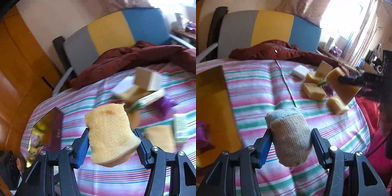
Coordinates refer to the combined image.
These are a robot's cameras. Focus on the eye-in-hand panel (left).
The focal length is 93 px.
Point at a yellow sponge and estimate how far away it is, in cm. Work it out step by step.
Pixel: (110, 134)
Edges: (88, 142), (131, 128)
Size in pixels = sqrt((131 - 88)^2 + (142 - 128)^2) = 45 px
Actual size: about 5.3 cm
Distance = focal length * actual size / size in pixels = 93 * 5.3 / 45 = 11.0 cm
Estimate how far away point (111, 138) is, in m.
0.100
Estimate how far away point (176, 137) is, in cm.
14.5
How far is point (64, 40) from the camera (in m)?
0.939
